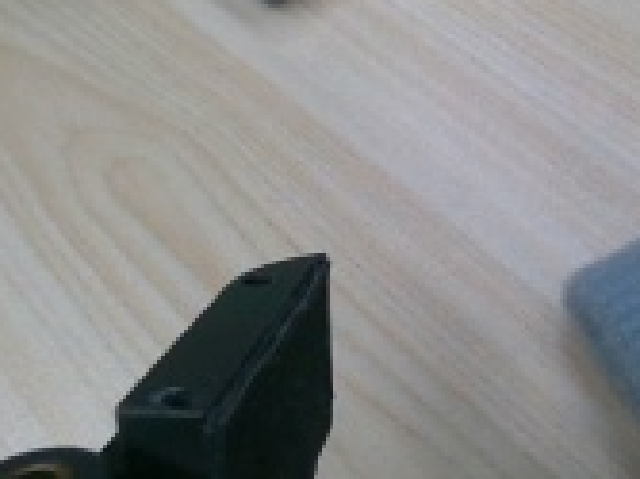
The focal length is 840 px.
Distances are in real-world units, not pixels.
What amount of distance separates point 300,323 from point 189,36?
0.411ft

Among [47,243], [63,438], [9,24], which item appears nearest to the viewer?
[63,438]

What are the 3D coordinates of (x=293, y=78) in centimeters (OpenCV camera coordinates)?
(-0.5, -3.4, 18.4)

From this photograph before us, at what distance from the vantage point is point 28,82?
203mm

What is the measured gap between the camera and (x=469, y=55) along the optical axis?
0.174 meters

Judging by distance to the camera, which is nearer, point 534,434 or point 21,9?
point 534,434

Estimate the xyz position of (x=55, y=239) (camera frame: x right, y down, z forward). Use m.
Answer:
(-0.051, 0.000, 0.180)

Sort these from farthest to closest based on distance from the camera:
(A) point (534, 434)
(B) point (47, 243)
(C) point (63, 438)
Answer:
(B) point (47, 243) → (C) point (63, 438) → (A) point (534, 434)

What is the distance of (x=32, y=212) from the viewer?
185mm

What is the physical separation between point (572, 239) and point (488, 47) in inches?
1.94

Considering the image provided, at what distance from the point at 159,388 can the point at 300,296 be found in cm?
2.2

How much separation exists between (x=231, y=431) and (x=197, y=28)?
145mm

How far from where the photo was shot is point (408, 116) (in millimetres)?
171

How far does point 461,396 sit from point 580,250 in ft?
0.113

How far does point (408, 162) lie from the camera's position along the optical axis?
16.6cm

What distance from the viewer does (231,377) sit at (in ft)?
0.241

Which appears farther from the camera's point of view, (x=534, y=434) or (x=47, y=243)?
(x=47, y=243)

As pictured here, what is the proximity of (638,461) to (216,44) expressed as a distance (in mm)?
127

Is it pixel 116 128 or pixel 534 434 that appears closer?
pixel 534 434

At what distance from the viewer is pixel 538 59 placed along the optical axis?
0.169m

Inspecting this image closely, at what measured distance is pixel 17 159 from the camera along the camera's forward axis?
0.193 meters

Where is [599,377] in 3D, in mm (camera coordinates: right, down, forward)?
(47, 23, 135)

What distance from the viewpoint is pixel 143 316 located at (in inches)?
6.52
